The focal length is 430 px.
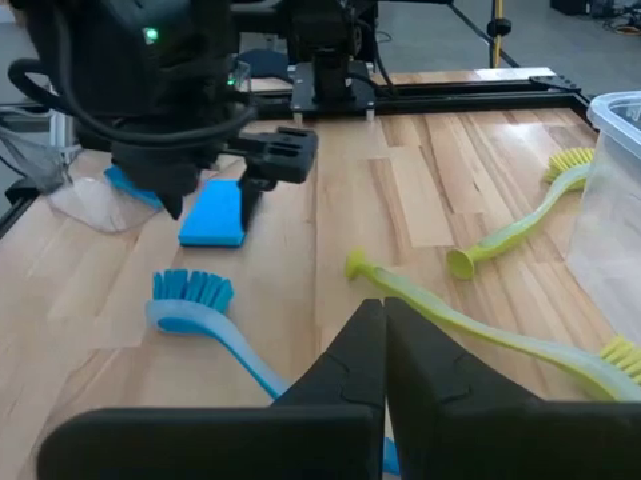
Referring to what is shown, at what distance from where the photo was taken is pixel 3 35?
4.373 metres

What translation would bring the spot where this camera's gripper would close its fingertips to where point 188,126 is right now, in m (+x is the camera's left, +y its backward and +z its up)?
(0.100, -0.172, 0.092)

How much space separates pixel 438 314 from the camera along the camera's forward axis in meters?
0.327

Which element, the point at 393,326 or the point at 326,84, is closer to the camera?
the point at 393,326

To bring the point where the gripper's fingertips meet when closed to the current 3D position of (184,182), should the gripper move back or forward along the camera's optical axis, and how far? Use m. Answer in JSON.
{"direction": "forward", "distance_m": 0.177}

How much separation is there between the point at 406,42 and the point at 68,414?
3.912 metres

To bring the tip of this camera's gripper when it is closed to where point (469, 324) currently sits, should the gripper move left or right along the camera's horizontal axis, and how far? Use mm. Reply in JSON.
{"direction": "right", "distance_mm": 96}

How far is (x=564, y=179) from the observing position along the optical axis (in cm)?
45.5

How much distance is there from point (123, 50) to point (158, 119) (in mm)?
62

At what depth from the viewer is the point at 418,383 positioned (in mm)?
70

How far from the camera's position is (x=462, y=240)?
420 mm

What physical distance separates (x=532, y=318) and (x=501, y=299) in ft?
0.094

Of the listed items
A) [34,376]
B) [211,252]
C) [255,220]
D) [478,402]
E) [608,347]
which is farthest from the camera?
[255,220]

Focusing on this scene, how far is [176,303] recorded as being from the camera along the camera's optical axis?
0.340m

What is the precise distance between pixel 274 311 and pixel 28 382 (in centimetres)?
18.8

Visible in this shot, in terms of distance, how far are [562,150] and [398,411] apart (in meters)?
0.569

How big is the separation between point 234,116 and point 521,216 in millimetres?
307

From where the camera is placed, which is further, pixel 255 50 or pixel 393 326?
pixel 255 50

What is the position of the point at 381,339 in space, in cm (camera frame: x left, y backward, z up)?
(-1.1, -8.0, -1.8)

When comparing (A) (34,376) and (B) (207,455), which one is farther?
(A) (34,376)

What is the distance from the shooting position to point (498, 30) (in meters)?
1.082

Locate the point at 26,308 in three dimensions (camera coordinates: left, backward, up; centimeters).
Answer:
(25.7, -38.8, -6.0)

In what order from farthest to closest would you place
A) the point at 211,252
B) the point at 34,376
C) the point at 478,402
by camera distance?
the point at 211,252 → the point at 34,376 → the point at 478,402

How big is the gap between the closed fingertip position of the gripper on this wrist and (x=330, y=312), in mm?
255

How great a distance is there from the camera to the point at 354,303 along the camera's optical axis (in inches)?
14.41

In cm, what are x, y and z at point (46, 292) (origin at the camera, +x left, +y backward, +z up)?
(24.9, -40.2, -4.8)

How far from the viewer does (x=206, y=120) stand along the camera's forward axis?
289 millimetres
